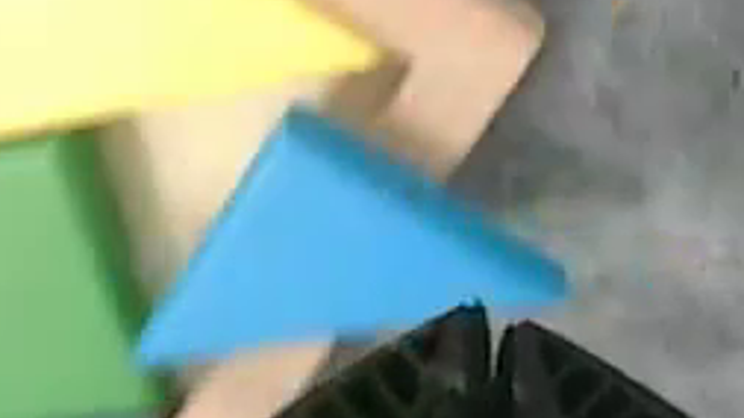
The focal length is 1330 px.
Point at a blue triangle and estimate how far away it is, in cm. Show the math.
Location: (333, 242)
Edges: (323, 117), (355, 336)
Span in pixels = √((355 − 323)² + (336 − 117)²) = 221 px
True span ≈ 2.4 cm
Distance = focal length × true span / span in pixels = 1330 × 2.4 / 221 = 14.4 cm
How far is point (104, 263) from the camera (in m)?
0.15
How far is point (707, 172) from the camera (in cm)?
15.3
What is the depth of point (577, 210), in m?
0.16
